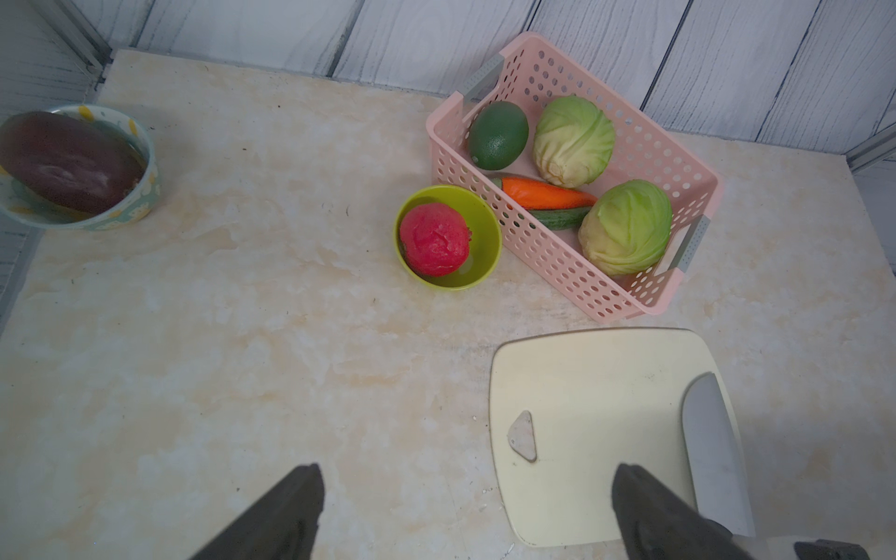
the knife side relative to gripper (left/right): right
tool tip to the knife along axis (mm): 176
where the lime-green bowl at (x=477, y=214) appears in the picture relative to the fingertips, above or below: above
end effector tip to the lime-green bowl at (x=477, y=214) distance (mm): 275
